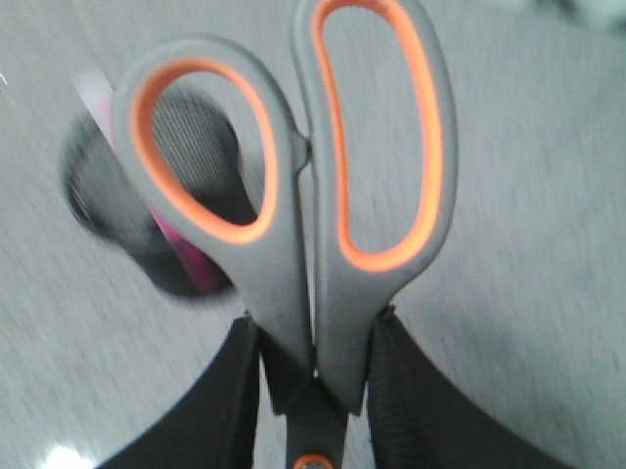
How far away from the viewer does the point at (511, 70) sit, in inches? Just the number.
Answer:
15.1
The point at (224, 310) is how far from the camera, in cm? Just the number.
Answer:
30.5
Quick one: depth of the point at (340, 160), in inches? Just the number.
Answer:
4.3
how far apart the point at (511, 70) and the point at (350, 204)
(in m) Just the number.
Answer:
0.176
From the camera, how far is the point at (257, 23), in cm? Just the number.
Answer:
42.0
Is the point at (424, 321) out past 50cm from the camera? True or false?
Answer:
False.
